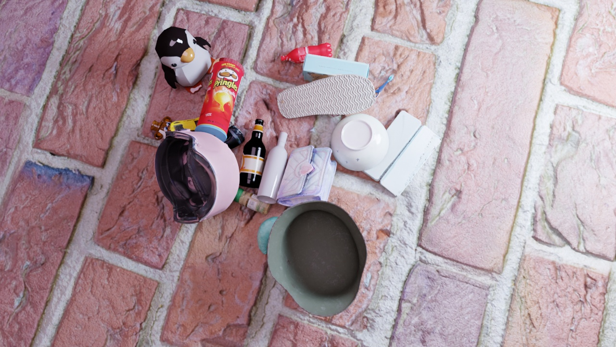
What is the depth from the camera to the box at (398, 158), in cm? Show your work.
Edge pixels: (420, 121), (374, 180)
Actual size across the view: about 19.6 cm
Size in pixels = sqrt((420 - 374)^2 + (180 - 121)^2) = 75 px
Focal length: about 440 px
Depth = focal length * actual size / size in pixels = 440 * 19.6 / 75 = 115.0 cm
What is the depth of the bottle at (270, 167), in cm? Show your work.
Edge pixels: (284, 132), (264, 202)
Actual size across the view: about 19.1 cm
Size in pixels = sqrt((284 - 264)^2 + (202 - 132)^2) = 73 px
Depth = focal length * actual size / size in pixels = 440 * 19.1 / 73 = 115.1 cm
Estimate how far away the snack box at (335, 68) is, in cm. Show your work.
Edge pixels: (302, 66), (368, 77)
Actual size across the view: about 17.7 cm
Size in pixels = sqrt((368 - 302)^2 + (77 - 66)^2) = 67 px
Depth = focal length * actual size / size in pixels = 440 * 17.7 / 67 = 116.2 cm
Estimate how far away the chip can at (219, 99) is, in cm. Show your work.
Edge pixels: (230, 58), (210, 134)
Actual size across the view: about 20.4 cm
Size in pixels = sqrt((230 - 210)^2 + (134 - 58)^2) = 79 px
Depth = focal length * actual size / size in pixels = 440 * 20.4 / 79 = 113.6 cm
